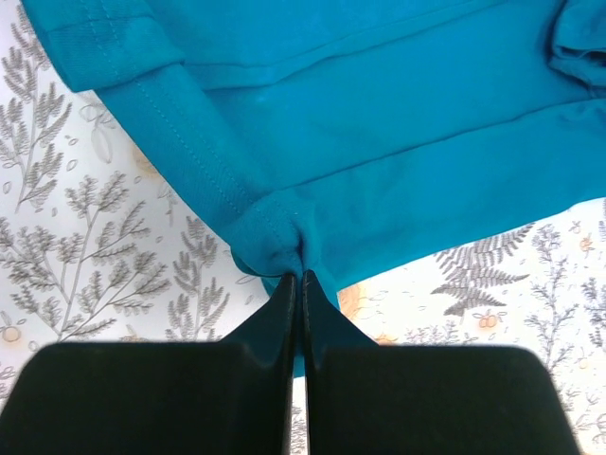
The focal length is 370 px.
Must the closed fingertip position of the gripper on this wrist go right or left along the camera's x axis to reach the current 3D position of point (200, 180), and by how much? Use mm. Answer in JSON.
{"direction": "left", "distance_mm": 40}

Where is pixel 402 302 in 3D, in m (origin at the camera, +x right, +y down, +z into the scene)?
(0.069, 0.049, 0.258)

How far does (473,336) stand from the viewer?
10.66 inches

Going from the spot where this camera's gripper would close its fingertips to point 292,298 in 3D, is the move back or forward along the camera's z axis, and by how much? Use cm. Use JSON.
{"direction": "back", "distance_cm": 3.7}

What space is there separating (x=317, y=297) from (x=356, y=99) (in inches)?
6.34

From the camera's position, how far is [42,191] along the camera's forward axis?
0.211m

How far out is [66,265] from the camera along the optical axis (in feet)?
0.717

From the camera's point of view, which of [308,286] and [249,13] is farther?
[249,13]

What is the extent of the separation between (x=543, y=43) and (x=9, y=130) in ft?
1.095

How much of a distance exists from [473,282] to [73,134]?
275mm

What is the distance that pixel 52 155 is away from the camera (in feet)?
0.689

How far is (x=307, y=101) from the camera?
228 mm

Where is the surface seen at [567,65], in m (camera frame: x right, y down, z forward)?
(0.172, -0.108, 0.240)

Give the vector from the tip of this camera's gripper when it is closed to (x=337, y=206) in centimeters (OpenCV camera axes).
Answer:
(2.3, -3.5, 8.9)

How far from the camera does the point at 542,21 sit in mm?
243

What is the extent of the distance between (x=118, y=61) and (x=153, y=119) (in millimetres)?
23

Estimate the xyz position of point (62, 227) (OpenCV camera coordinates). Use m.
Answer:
(-0.141, -0.003, 0.216)

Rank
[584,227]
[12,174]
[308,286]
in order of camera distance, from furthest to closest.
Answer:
[584,227] → [12,174] → [308,286]

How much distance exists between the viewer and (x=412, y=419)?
3.0 centimetres

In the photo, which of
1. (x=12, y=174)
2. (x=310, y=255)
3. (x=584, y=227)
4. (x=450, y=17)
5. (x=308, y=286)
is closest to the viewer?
(x=308, y=286)

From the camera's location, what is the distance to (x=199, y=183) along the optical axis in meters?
0.148

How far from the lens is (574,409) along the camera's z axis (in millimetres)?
295

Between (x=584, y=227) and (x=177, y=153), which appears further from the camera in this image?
(x=584, y=227)

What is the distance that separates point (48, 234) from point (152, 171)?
0.231ft

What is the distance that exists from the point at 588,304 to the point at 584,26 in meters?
0.198

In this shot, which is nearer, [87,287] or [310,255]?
[310,255]

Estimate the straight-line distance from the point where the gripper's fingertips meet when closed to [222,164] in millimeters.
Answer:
56
